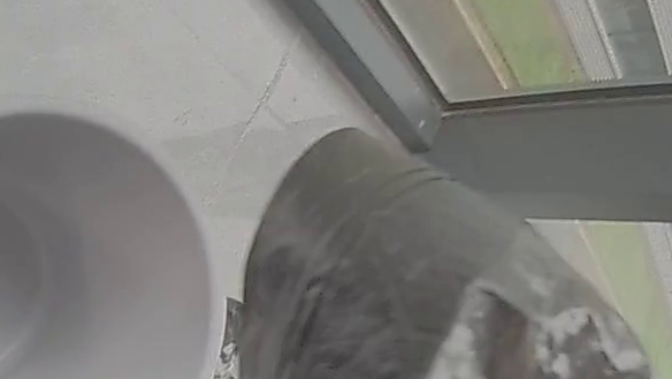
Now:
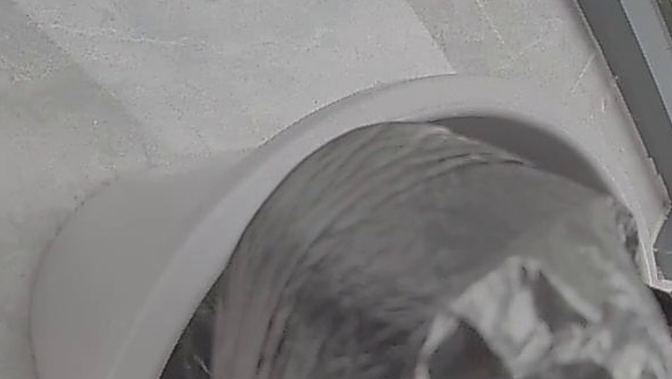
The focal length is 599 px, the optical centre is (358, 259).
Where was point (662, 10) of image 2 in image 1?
out of view
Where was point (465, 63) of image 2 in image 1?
[168, 62]
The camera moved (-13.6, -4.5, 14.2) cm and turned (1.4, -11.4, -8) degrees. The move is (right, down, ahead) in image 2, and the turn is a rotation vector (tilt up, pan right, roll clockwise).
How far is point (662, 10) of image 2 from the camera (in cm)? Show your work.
Same point in image 1: out of view, so can't triangulate
Estimated depth ≈ 58.1 cm
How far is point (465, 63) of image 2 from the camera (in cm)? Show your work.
Same point in image 1: (168, 62)
Lens distortion: too large to triangulate
Estimated depth ≈ 47.6 cm
